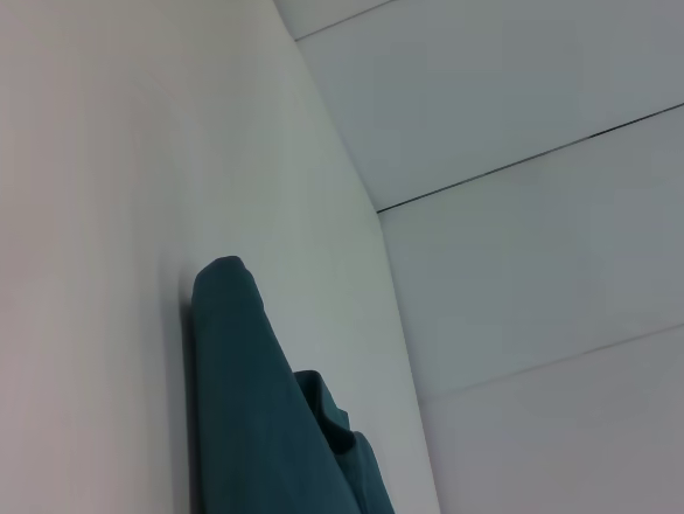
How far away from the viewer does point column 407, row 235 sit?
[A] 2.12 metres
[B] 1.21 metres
B

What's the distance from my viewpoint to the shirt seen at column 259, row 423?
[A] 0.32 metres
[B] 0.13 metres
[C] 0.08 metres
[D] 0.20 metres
A

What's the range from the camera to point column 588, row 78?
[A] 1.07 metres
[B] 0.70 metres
A

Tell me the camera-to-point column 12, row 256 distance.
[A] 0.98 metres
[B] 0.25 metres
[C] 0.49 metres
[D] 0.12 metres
B

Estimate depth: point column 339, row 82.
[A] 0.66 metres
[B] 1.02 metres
B

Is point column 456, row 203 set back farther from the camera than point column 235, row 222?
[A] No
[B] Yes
B

